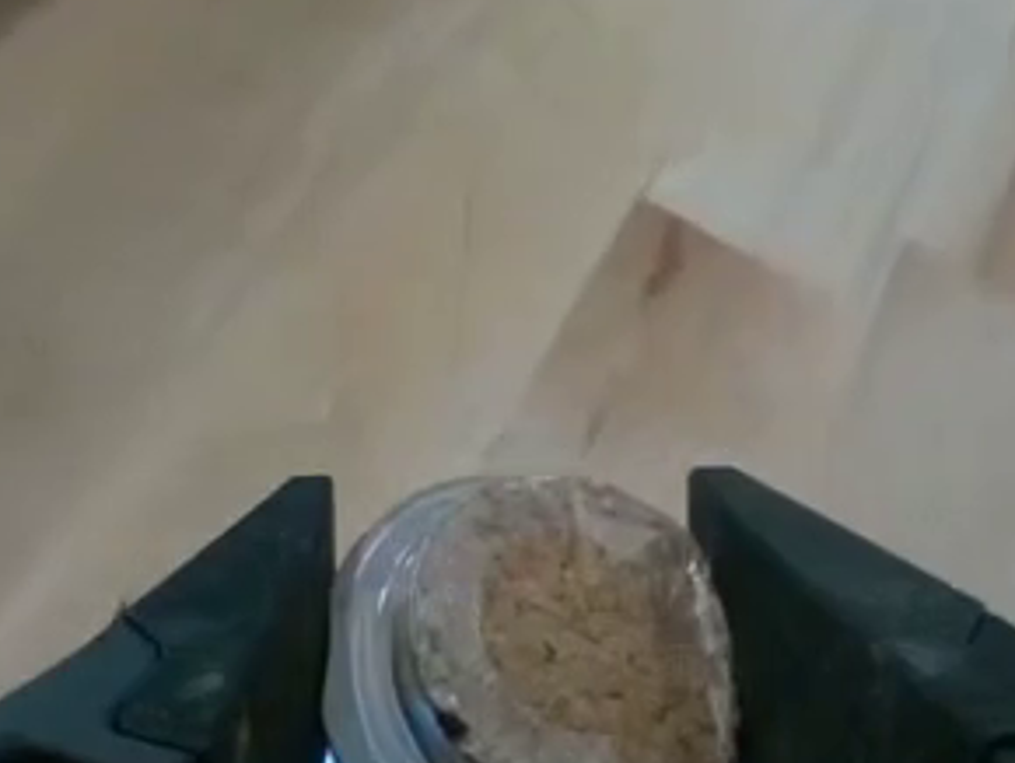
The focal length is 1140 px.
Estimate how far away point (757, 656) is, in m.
0.089
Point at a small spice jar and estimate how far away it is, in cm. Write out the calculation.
Position in the image: (526, 694)
Edges: (327, 714), (733, 714)
Size in pixels = 733 - 327 = 406 px
Actual size ≈ 3.1 cm
Depth = focal length * actual size / size in pixels = 1140 * 3.1 / 406 = 8.7 cm
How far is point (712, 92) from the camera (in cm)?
20.8
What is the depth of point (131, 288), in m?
0.170
